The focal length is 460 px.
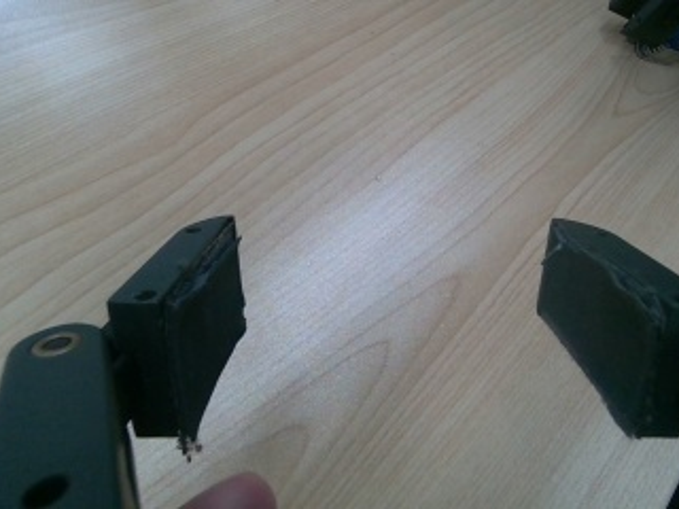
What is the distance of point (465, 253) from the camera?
18.3 cm

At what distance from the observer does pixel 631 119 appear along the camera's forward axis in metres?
0.232

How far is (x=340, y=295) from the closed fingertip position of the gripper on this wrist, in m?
0.066

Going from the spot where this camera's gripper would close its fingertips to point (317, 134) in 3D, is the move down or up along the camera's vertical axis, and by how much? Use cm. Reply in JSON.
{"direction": "up", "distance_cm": 4.9}

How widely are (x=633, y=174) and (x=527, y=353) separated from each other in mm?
114

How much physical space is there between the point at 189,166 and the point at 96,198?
1.45 inches

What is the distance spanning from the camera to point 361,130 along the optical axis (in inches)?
8.31

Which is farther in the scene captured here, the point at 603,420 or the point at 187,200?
the point at 187,200

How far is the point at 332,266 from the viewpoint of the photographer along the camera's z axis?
0.176 m

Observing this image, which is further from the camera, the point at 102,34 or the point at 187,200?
the point at 102,34

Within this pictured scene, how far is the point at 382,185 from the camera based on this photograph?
196 millimetres

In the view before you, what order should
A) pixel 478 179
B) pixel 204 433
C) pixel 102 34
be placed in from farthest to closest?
pixel 102 34, pixel 478 179, pixel 204 433

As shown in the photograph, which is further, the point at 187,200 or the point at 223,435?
the point at 187,200

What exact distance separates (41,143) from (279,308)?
12.1 cm

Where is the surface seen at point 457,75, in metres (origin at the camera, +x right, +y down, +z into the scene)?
(0.061, -0.093, 0.236)

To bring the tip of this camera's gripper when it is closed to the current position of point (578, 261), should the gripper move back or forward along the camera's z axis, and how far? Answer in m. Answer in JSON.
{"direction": "back", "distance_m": 0.019}

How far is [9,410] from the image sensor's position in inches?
2.47

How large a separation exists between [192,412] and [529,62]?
248 mm

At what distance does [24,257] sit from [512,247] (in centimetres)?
18.3

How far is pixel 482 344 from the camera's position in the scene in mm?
165

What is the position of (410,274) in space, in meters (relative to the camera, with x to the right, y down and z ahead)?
(0.028, 0.008, 0.176)

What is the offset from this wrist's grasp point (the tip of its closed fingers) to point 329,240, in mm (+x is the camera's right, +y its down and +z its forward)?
(-14, -1, 73)

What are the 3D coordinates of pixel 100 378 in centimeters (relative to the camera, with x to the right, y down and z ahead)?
(-3.4, 1.8, 6.8)

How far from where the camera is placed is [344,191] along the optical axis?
0.632 feet

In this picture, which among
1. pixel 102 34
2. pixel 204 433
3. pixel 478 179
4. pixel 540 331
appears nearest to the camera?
pixel 204 433

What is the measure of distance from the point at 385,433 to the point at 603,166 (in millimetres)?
164

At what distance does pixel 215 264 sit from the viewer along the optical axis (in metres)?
0.094
